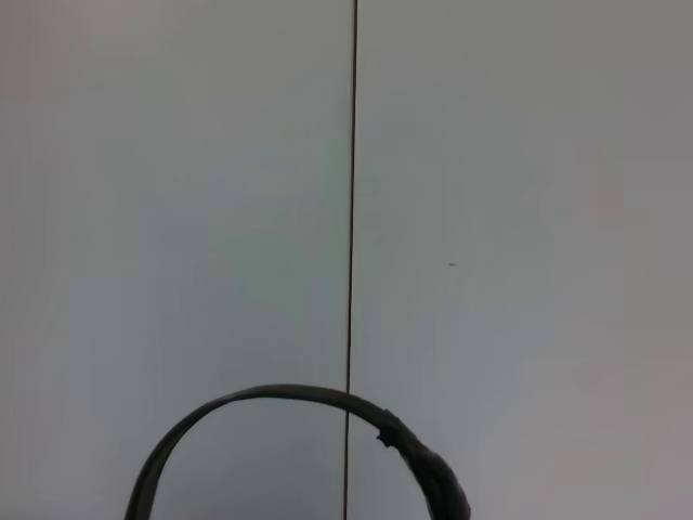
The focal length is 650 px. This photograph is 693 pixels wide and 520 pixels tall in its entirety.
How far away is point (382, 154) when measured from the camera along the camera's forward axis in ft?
1.589

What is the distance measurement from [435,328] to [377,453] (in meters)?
0.100

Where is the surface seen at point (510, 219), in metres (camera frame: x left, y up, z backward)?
(-0.114, 0.031, -0.477)

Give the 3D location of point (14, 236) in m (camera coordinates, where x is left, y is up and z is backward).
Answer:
(0.260, 0.019, -0.507)

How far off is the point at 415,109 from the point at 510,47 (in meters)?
0.082

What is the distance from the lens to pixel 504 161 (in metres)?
0.478

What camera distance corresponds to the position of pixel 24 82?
51.0 cm

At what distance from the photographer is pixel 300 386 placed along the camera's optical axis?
0.484m

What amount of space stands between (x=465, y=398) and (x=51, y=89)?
1.277ft

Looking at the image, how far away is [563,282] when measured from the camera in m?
0.473

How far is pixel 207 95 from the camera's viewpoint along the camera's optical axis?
0.496 meters

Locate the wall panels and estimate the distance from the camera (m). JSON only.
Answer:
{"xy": [352, 195], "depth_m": 0.487}

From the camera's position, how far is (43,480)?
1.639ft

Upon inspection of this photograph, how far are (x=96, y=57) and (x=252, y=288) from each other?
21.4cm

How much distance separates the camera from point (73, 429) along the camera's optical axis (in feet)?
1.637
